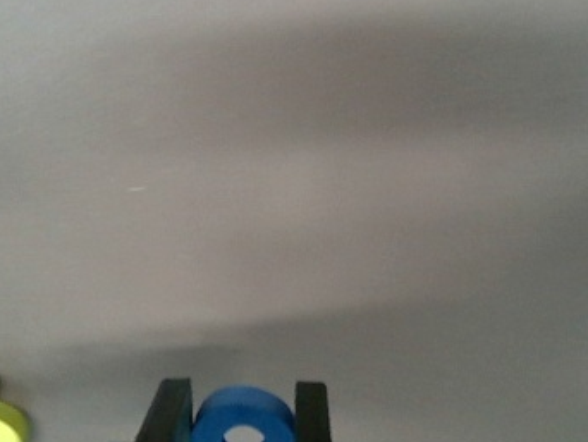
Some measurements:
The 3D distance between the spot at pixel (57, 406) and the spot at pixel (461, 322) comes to 0.12 m.
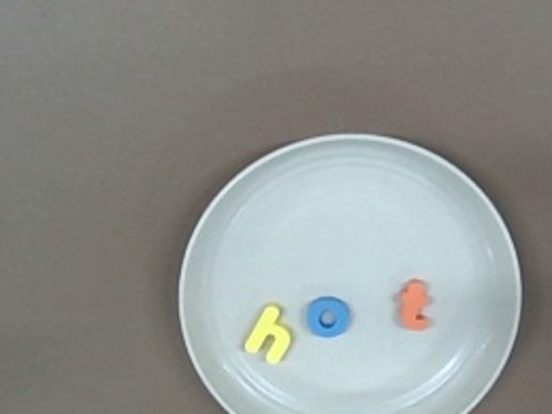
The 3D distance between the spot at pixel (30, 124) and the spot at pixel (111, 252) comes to 0.09 m.
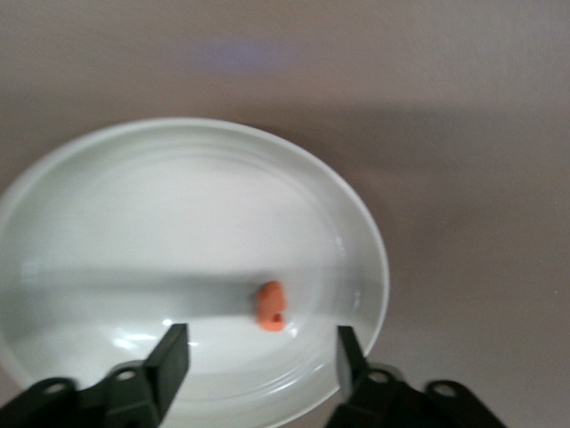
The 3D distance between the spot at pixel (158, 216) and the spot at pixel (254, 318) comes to 0.08 m.
